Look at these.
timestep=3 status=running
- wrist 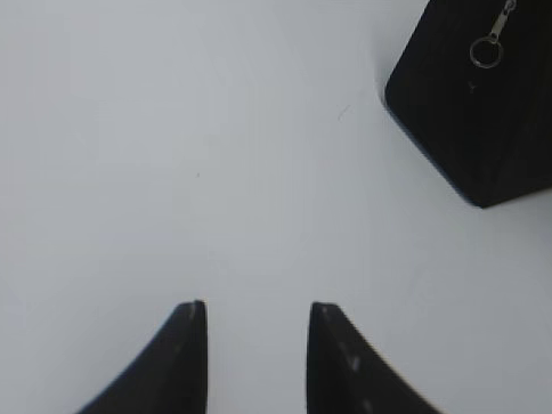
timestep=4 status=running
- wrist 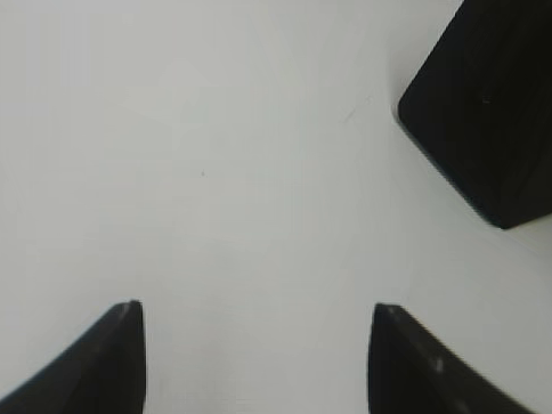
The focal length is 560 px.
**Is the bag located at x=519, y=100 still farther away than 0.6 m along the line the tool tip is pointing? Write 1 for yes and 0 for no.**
0

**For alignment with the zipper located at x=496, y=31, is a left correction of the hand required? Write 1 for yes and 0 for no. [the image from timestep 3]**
0

